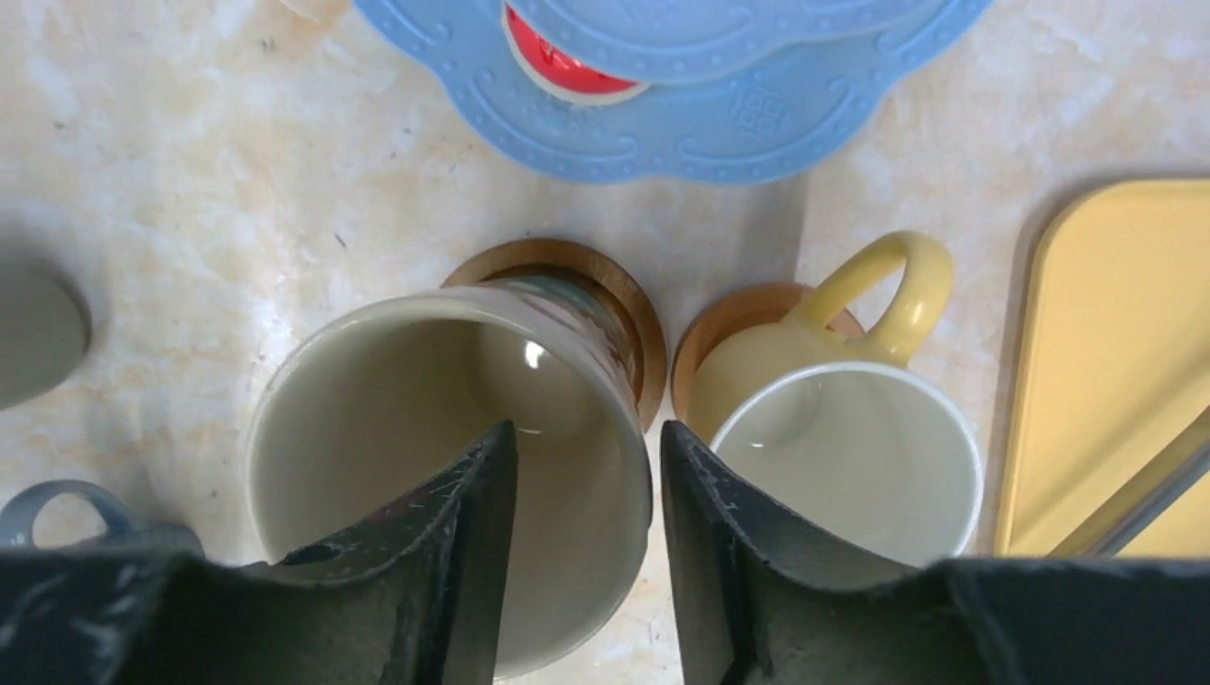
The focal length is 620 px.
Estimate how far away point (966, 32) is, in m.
0.245
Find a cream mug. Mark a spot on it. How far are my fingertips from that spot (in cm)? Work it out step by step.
Where the fingertips would meet: at (589, 432), depth ≈ 14.9 cm
Cream mug: at (397, 393), depth ≈ 19.0 cm
Forward = object depth − fingertip depth = 19.0 − 14.9 = 4.1 cm
Right of the fingertips ≈ -6.0 cm
Down from the fingertips ≈ -0.6 cm
Distance = √(forward² + right² + down²) = √(4.1² + (-6.0)² + (-0.6)²) = 7.3 cm
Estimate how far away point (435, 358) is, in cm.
22.4
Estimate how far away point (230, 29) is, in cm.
25.4
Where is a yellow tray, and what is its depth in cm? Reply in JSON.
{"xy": [1115, 343], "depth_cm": 26.7}
